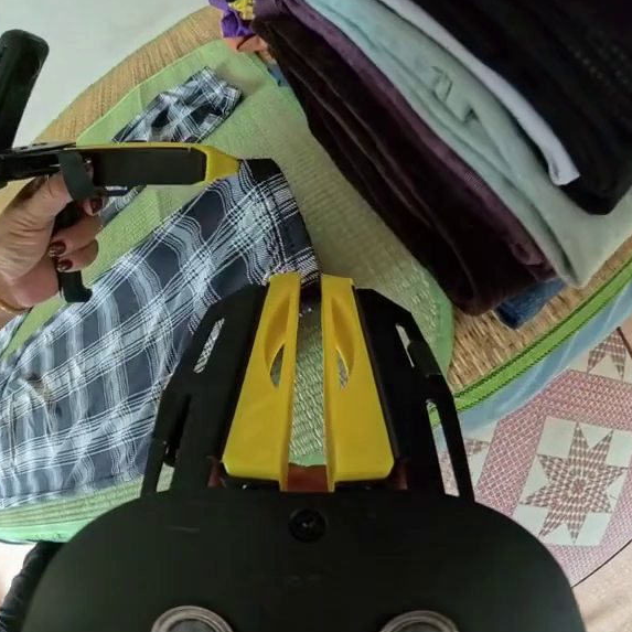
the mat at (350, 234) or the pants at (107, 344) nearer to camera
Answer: the mat
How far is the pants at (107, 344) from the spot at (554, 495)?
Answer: 30.4 in
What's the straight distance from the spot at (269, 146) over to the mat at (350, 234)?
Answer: 5.0 in
